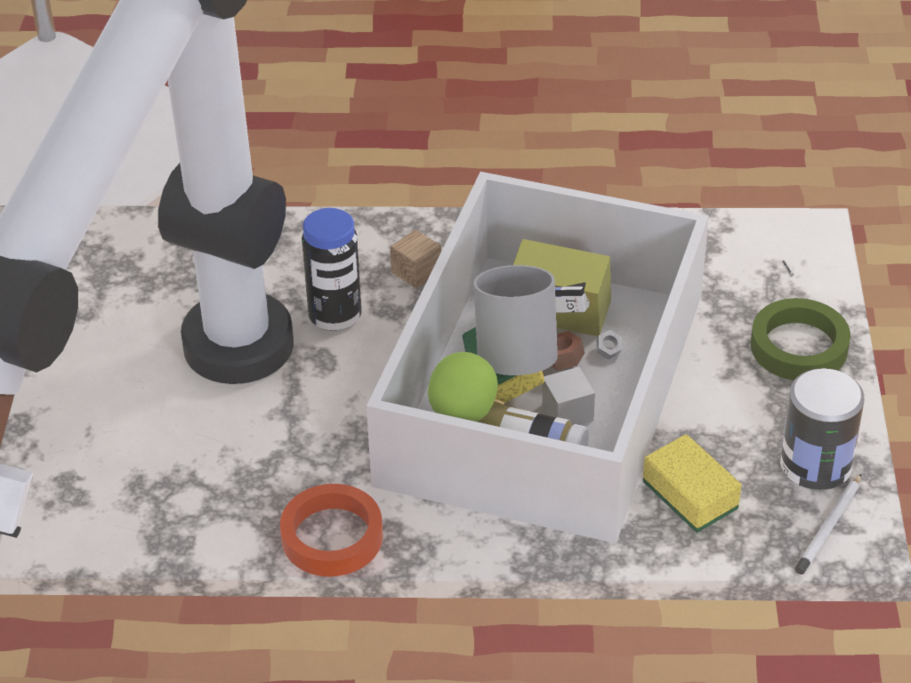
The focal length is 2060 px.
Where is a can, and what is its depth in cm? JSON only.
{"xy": [821, 429], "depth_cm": 204.4}
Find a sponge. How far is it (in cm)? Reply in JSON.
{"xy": [691, 483], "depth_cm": 207.0}
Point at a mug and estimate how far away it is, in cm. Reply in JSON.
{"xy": [516, 318], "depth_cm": 207.5}
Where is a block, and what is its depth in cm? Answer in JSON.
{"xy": [415, 258], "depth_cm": 231.4}
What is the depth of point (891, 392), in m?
3.228
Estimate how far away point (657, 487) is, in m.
2.100
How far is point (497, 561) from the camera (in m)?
2.050
